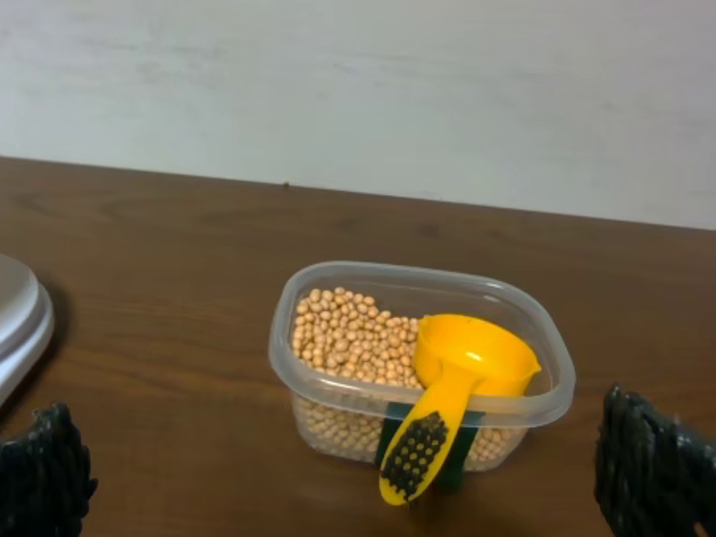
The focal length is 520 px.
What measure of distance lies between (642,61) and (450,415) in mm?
501

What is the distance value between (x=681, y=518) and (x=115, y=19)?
0.61 m

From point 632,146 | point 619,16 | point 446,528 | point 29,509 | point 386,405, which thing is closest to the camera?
point 29,509

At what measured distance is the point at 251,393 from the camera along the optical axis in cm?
32.5

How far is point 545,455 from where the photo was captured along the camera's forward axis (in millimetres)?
313

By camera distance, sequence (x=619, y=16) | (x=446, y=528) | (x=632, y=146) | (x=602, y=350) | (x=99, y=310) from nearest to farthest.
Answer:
(x=446, y=528)
(x=99, y=310)
(x=602, y=350)
(x=619, y=16)
(x=632, y=146)

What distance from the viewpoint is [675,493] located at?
0.07 m

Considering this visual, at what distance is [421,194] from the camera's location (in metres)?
0.62

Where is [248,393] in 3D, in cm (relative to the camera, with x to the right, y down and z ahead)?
(-7.0, 7.9, 32.4)

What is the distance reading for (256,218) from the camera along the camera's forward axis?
20.96 inches

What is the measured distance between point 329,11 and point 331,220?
210 millimetres

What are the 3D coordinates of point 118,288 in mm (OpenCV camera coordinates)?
(-192, 16, 401)

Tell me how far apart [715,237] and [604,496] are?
668 millimetres

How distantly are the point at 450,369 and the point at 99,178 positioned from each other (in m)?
0.48

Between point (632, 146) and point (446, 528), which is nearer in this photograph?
point (446, 528)

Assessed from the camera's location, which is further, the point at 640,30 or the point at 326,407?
the point at 640,30

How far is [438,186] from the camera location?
61.6 cm

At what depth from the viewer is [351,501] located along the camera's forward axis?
26.9 cm

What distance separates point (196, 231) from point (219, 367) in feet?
0.64

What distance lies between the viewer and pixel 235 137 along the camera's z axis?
1.907ft

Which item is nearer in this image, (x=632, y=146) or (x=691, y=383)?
(x=691, y=383)

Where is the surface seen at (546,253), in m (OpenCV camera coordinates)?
(0.194, -0.016, 0.544)

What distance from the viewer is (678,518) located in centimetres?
6.9
